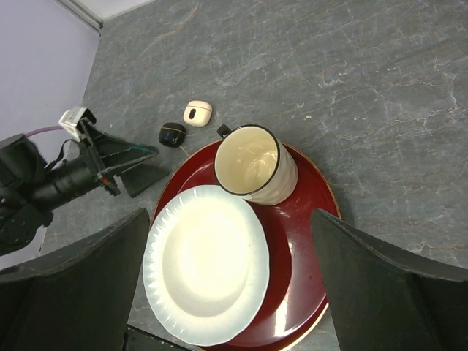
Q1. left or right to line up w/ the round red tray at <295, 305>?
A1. right

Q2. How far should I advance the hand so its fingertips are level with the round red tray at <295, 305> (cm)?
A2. around 2.4 cm

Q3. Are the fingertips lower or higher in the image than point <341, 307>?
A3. higher

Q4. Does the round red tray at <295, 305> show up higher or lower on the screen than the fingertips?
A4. lower

